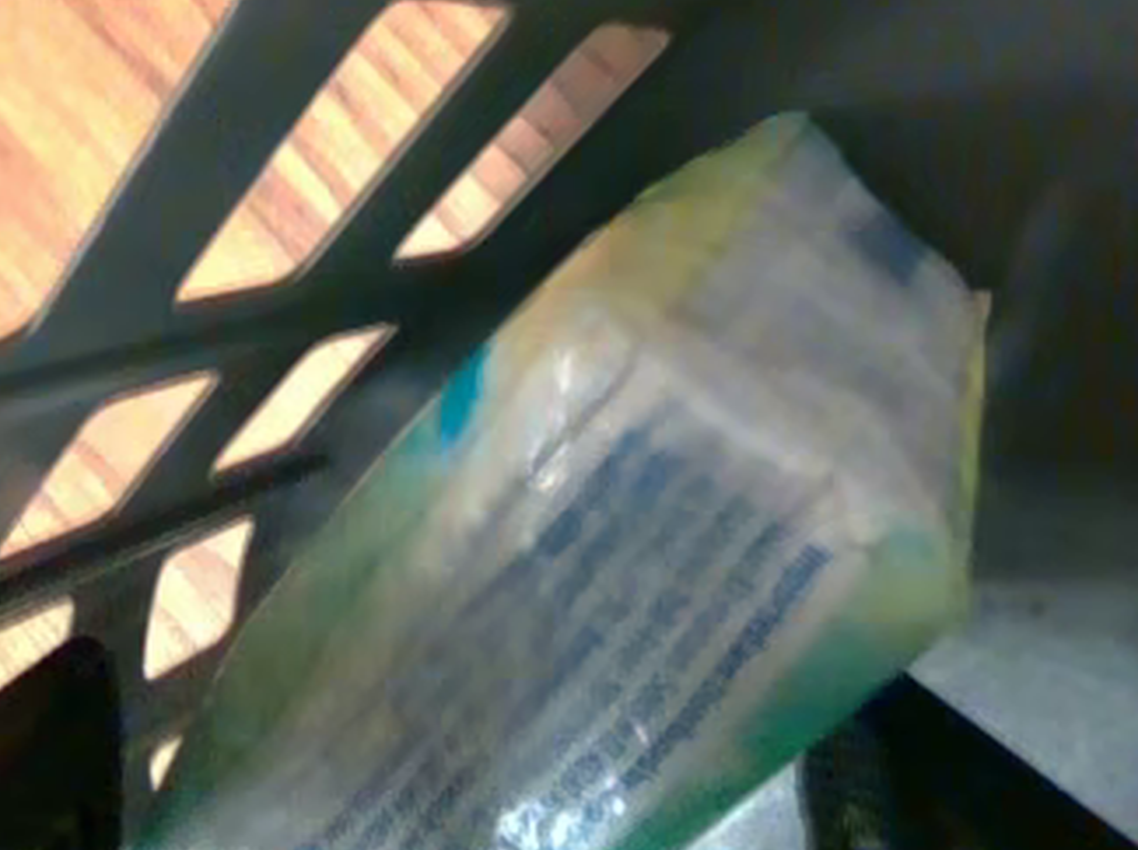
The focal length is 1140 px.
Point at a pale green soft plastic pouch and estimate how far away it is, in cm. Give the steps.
Pixel: (632, 568)
Edge pixels: (389, 454), (736, 800)
Size in the image = sqrt((736 - 389)**2 + (800 - 454)**2) = 490 px
Physical size ~ 2.8 cm
Depth = focal length * physical size / size in the image = 1140 * 2.8 / 490 = 6.5 cm
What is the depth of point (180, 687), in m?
0.123
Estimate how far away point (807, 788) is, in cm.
8.6
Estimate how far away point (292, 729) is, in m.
0.073
